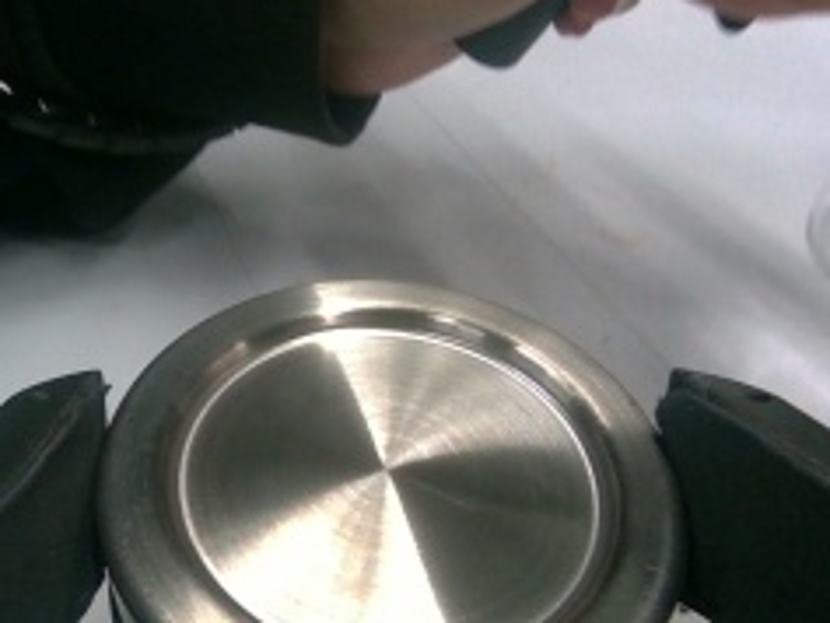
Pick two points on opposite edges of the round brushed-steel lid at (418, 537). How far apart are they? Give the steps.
Real size ≈ 6.1 cm
Opposite edges: (103, 537), (677, 537)
Apparent size = 677 - 103 = 574 px
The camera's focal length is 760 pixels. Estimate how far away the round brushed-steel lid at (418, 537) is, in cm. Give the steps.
Distance = focal length * real size / apparent size = 760 * 6.1 / 574 = 8.1 cm
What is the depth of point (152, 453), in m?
0.086
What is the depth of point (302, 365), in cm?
9.6
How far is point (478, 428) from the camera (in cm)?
9.1
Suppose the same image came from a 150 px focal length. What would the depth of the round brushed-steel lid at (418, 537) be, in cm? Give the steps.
Distance = focal length * real size / apparent size = 150 * 6.1 / 574 = 1.6 cm
